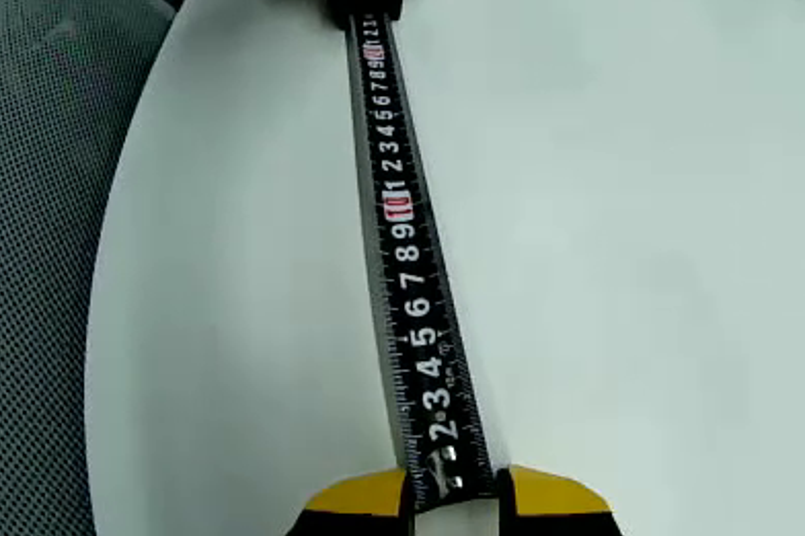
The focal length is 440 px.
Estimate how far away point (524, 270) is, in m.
0.152
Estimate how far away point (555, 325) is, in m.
0.144
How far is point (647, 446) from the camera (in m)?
0.125
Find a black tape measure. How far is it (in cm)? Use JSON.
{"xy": [428, 380], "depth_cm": 12.5}
